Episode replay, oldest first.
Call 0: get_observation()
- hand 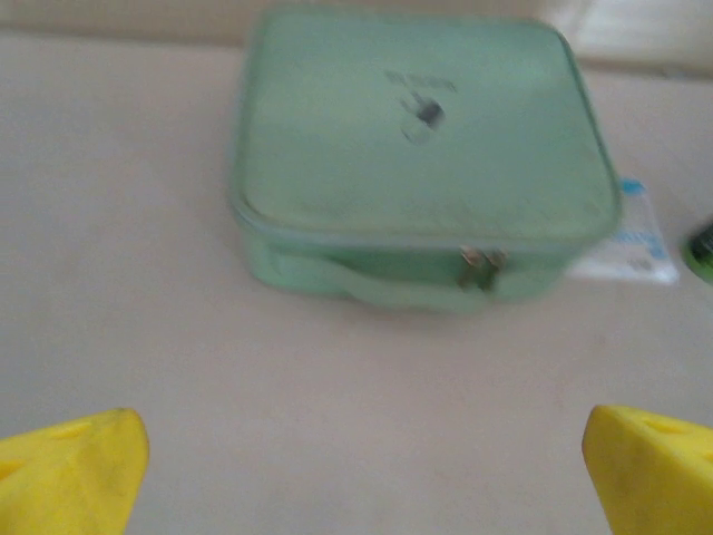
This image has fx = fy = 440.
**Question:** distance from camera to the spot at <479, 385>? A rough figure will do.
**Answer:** about 12 in

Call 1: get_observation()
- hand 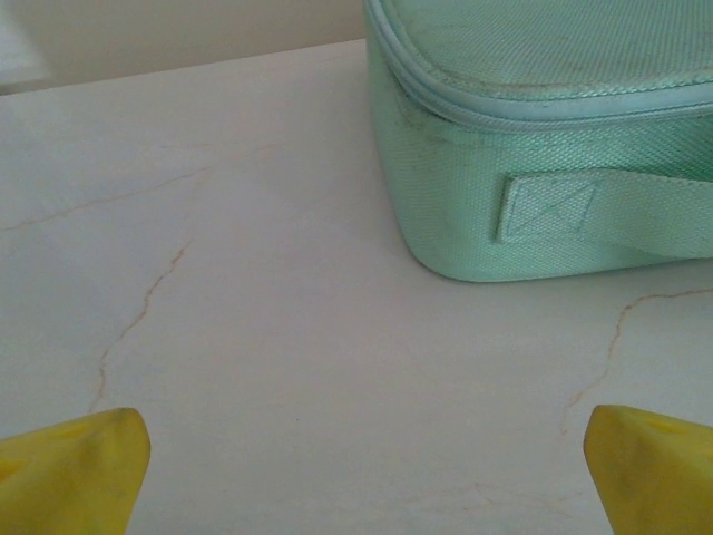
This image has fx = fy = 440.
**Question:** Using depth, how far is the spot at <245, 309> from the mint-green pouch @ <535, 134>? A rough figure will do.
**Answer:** about 5 in

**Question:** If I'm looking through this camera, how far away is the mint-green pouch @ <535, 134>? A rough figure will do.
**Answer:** about 5 in

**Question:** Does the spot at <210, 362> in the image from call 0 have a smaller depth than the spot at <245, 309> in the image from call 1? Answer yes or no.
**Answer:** no

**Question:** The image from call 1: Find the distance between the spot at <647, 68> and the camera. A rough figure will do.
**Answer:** about 5 in

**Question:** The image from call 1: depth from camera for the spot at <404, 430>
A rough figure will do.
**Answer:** about 6 in

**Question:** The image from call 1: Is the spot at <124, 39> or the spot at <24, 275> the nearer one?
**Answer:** the spot at <24, 275>

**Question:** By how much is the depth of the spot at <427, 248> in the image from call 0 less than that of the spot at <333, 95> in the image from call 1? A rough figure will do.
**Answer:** 2 in

